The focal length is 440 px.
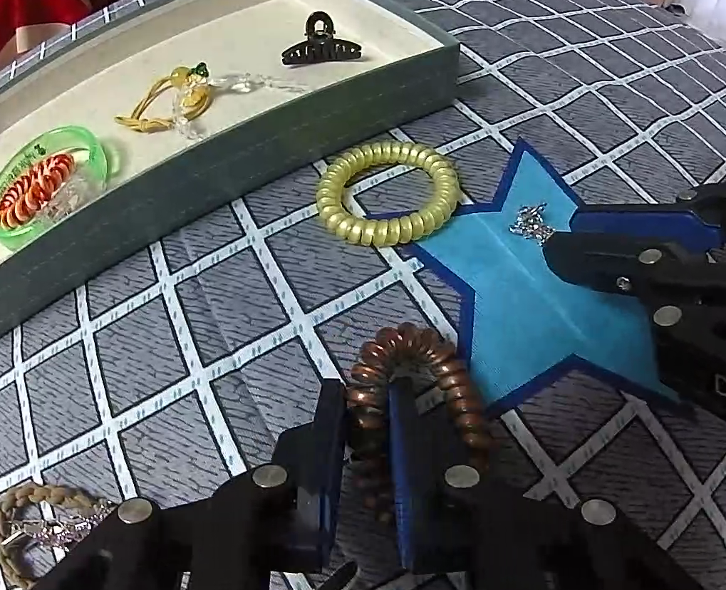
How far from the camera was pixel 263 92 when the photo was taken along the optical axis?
0.702 feet

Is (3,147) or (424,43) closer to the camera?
(424,43)

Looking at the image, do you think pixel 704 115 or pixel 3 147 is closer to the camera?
pixel 704 115

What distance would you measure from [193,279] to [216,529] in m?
0.113

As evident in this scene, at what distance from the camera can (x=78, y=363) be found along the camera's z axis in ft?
0.467

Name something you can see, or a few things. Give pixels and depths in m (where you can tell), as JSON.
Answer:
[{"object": "brown spiral hair tie", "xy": [457, 383]}, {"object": "silver charm", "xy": [40, 526], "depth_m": 0.108}]

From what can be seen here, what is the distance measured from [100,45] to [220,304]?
25.4 centimetres

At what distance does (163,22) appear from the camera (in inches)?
10.25

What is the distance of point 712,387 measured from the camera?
0.067 m

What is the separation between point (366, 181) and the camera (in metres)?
0.177

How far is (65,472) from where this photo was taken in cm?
12.1

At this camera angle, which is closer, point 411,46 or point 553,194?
point 553,194

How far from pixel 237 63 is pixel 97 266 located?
0.505 ft

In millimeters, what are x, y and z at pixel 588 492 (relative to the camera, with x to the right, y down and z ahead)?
(68, 60, 111)

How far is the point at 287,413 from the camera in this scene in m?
0.131

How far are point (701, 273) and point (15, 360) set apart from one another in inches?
9.42

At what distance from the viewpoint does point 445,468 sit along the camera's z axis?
0.081 meters

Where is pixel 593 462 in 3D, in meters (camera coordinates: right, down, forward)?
(0.071, 0.052, 0.115)
